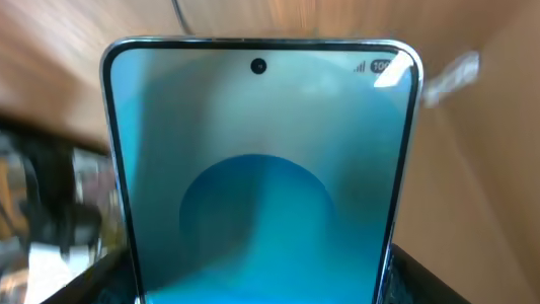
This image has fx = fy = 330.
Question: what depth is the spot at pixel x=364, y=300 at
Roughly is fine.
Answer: Depth: 9 cm.

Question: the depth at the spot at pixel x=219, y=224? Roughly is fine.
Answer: 8 cm from the camera.

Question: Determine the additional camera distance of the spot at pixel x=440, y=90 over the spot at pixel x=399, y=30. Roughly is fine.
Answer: The gap is 31 cm.

